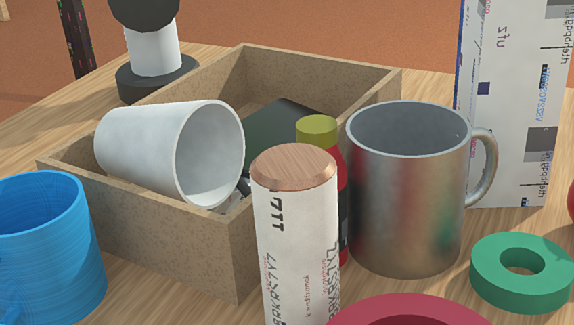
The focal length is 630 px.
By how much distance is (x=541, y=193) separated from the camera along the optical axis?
548 mm

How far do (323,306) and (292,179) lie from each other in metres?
0.100

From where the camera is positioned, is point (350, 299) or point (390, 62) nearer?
point (350, 299)

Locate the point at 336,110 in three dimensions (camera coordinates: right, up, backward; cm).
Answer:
(5.5, 5.8, -70.6)

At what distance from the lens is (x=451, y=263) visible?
1.615 feet

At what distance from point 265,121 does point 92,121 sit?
243 millimetres

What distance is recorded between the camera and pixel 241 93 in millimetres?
751

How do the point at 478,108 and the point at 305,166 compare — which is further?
the point at 478,108

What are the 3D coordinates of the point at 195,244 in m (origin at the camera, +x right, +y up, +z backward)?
(-0.067, -0.060, -0.463)

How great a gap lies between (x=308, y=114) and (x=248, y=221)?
22.6 cm

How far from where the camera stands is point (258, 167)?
0.380 m

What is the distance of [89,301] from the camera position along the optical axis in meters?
0.470

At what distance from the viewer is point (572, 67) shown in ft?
8.467

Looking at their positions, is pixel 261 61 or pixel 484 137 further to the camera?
pixel 261 61

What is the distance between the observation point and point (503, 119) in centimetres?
51.3

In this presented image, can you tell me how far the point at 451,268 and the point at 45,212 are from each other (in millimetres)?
322

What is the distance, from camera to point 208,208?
0.521 meters
